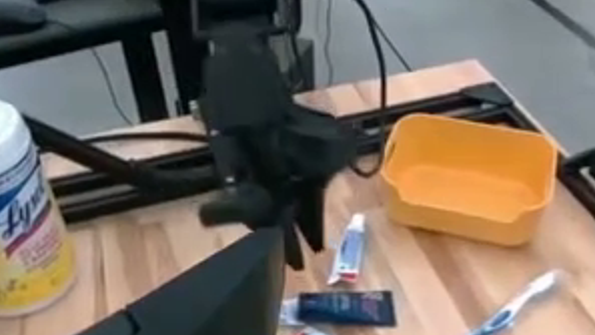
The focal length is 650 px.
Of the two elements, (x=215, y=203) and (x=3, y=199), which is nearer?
(x=215, y=203)

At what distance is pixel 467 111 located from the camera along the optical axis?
3.161ft

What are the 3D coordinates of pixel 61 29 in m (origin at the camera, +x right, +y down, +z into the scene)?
(-0.390, -0.233, 1.139)

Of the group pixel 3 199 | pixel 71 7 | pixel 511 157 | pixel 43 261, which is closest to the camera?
pixel 3 199

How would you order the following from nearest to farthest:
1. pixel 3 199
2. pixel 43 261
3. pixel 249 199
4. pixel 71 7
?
pixel 249 199
pixel 3 199
pixel 43 261
pixel 71 7

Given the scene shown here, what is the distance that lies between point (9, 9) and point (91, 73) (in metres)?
1.641

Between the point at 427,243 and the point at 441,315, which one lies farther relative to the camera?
the point at 427,243

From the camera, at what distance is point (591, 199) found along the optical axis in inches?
31.38

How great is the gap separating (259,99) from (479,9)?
116.41 inches

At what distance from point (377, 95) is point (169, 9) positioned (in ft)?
1.367

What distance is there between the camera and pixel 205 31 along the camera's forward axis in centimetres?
54.7

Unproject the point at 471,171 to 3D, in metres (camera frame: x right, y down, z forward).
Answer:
(0.236, 0.005, 0.851)

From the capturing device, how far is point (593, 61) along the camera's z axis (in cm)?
274.9

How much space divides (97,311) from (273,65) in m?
0.379

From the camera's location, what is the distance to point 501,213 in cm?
79.7

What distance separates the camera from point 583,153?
32.59 inches

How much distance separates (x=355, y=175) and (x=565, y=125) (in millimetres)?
1816

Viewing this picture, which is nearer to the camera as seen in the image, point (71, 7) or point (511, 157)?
point (511, 157)

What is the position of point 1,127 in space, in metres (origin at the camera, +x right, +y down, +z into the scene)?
(-0.274, -0.038, 0.646)

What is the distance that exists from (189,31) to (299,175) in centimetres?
70.4

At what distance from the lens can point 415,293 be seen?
0.718 metres

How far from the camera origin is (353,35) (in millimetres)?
2955

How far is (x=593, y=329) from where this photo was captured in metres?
0.657
